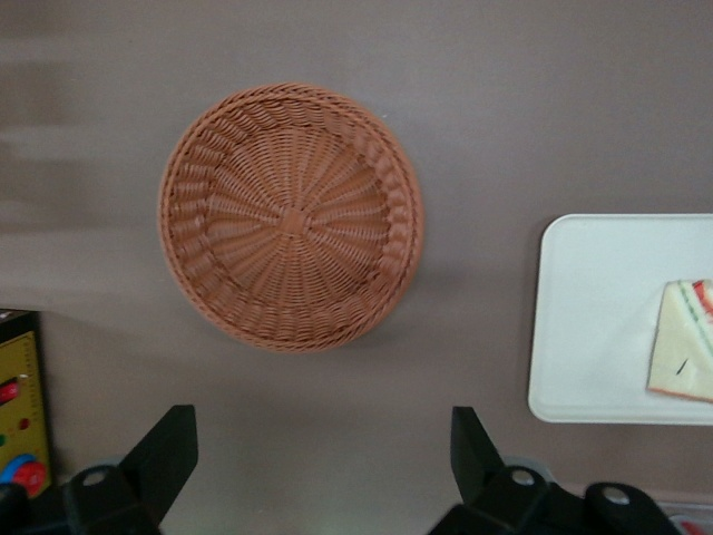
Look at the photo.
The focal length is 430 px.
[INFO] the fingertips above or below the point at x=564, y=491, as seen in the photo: above
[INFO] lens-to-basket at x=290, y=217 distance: 20.1 inches
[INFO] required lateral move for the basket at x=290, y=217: left
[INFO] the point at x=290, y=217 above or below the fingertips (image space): above
